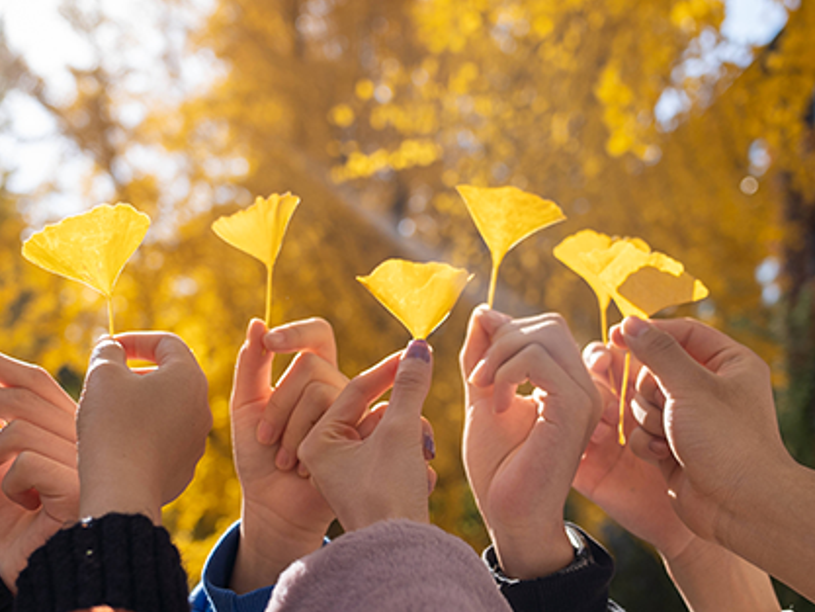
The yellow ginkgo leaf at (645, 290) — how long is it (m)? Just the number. 0.105
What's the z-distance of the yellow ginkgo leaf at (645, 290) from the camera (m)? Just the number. 0.545
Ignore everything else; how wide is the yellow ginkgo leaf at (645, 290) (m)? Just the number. 0.054
